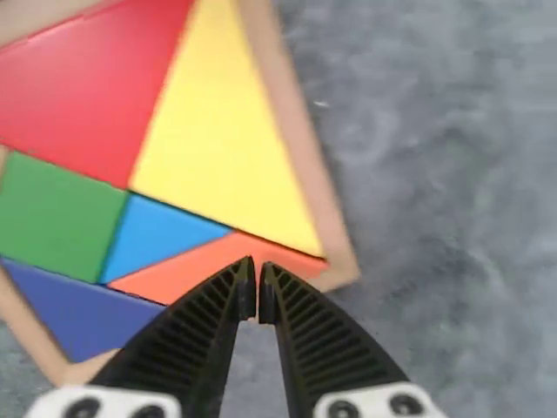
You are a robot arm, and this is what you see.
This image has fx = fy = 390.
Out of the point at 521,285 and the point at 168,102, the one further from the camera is the point at 521,285.
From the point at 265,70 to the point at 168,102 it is 33 mm.
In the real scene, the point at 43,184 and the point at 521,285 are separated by 188 mm, point to point.
